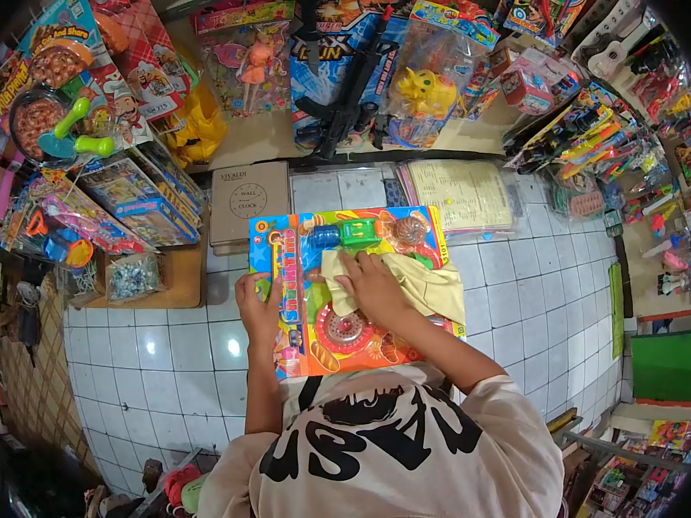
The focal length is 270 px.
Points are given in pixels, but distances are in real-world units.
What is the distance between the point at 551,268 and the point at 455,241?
67.2 centimetres

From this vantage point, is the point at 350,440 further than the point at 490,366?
No

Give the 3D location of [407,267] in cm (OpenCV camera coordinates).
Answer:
(10.4, 1.4, 44.3)

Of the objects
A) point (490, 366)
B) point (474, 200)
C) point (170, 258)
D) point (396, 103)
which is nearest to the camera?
point (490, 366)

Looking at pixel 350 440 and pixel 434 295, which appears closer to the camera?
pixel 350 440

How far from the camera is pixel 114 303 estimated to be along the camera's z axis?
71.6 cm

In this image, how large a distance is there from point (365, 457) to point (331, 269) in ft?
0.99

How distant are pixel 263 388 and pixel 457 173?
45.11 inches

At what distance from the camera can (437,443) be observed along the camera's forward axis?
0.20 m

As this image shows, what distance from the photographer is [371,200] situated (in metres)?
1.12

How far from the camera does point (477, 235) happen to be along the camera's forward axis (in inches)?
43.08

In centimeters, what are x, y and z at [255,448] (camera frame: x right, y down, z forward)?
(-11.7, 24.8, 26.7)

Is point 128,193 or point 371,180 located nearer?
point 128,193

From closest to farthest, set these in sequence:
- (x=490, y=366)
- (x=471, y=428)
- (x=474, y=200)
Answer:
(x=471, y=428) → (x=490, y=366) → (x=474, y=200)

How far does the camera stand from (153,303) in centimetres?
78.0

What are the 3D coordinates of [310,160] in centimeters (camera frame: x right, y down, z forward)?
(-14.4, -41.3, 105.3)

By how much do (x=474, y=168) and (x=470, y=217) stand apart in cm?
26.4

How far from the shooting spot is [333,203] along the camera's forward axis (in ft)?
3.58

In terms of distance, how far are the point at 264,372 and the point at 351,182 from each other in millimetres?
916

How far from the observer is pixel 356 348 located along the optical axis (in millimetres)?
435

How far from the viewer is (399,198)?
3.673 ft

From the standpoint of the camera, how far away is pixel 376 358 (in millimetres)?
432

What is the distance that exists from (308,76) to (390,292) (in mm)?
530
